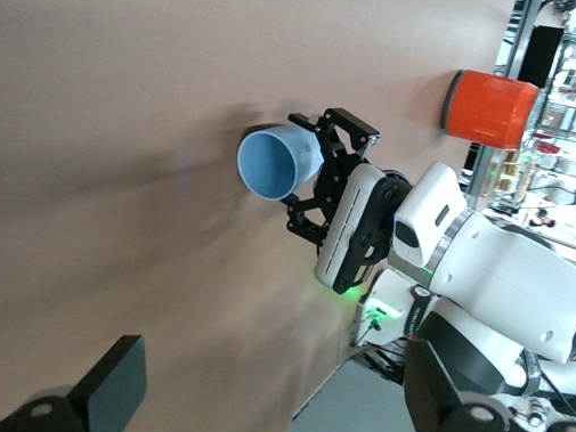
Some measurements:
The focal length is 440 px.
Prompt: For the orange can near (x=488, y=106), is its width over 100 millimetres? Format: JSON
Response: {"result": true}

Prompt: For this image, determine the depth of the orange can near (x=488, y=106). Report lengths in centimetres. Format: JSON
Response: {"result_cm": 111.9}

